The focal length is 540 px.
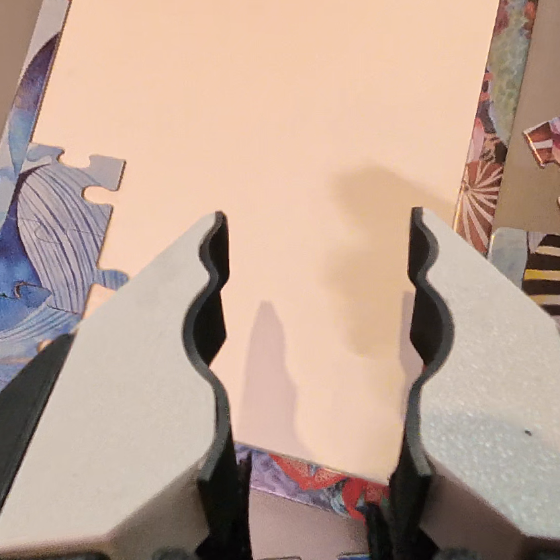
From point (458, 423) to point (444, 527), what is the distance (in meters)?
0.014

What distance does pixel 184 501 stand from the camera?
2.75 inches

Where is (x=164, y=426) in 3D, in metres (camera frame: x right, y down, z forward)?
(-0.016, 0.020, 0.077)

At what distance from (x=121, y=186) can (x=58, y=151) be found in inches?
1.35

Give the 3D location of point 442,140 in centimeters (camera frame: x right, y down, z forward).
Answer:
(6.6, -5.6, 21.3)

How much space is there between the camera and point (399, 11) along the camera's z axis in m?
0.222

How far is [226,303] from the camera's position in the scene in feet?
0.730

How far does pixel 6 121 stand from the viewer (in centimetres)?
25.3

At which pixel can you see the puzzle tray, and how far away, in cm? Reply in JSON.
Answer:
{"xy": [524, 19], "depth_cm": 21.2}

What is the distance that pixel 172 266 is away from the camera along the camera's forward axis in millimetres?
111

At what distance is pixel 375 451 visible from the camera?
0.669 ft

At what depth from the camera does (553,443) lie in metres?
0.070

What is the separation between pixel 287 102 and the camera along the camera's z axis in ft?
0.746
